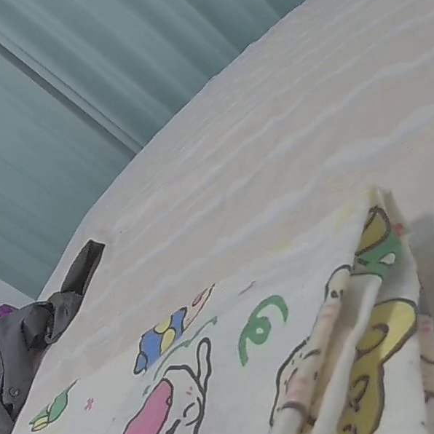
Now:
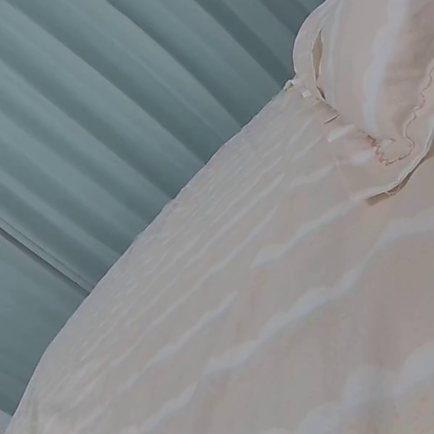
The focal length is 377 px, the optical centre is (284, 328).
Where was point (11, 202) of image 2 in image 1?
[61, 56]
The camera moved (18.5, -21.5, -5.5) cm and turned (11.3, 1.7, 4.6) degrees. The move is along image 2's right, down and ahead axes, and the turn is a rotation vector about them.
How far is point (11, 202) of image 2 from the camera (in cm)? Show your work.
Match in image 1: (61, 56)
Lens distortion: too large to triangulate
Depth ≈ 137.4 cm
